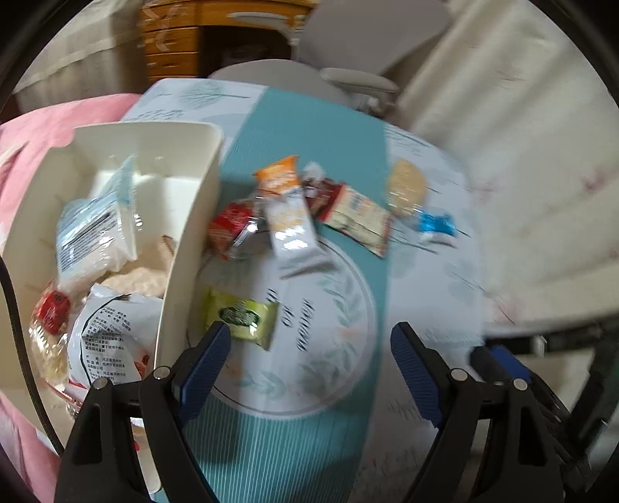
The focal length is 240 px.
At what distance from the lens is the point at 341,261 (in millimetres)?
269

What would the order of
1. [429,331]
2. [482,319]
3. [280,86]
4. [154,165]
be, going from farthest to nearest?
1. [280,86]
2. [482,319]
3. [429,331]
4. [154,165]

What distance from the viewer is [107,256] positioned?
16.9 cm

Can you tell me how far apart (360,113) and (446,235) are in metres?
0.267

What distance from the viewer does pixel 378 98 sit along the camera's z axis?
1.763 ft

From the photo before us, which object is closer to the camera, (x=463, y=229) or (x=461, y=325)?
(x=461, y=325)

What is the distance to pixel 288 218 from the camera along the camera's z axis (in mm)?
236

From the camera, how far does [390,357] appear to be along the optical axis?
9.79 inches

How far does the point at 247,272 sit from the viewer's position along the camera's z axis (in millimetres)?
238

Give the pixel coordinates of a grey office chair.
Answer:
[360,50]

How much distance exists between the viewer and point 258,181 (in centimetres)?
24.6

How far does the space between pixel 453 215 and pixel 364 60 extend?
55.1cm

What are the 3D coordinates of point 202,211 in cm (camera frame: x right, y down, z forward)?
(-9.0, -4.3, 18.5)

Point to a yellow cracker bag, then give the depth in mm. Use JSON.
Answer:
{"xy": [406, 186], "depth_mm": 297}

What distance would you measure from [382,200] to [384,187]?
0.026m

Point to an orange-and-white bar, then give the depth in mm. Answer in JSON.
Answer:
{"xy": [286, 209], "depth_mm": 237}

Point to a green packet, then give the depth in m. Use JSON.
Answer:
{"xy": [242, 317], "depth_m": 0.207}

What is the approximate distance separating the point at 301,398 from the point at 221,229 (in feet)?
0.596

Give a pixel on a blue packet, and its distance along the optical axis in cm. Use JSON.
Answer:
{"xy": [437, 226], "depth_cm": 30.3}

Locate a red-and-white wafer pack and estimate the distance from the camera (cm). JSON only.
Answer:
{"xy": [360, 221], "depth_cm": 27.4}

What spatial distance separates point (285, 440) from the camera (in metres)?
0.193

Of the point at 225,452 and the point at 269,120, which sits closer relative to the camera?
the point at 225,452

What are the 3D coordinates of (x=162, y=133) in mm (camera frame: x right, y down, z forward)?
(-147, -130, 181)
